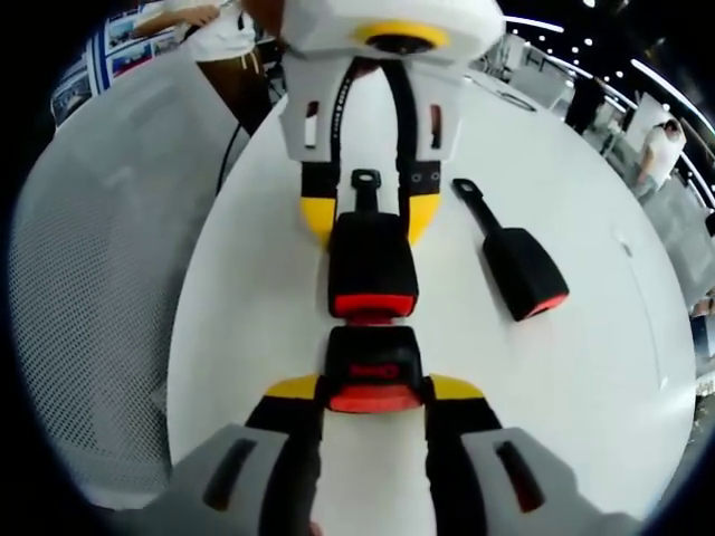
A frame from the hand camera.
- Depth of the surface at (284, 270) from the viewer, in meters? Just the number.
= 0.163
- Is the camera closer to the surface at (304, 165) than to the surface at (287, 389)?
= no
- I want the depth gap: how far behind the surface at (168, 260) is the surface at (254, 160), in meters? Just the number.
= 0.075
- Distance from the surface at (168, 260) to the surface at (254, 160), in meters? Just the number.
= 0.153
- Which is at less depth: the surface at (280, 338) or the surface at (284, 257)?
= surface at (280, 338)
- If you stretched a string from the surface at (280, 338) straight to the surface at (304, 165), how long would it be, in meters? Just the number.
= 0.105
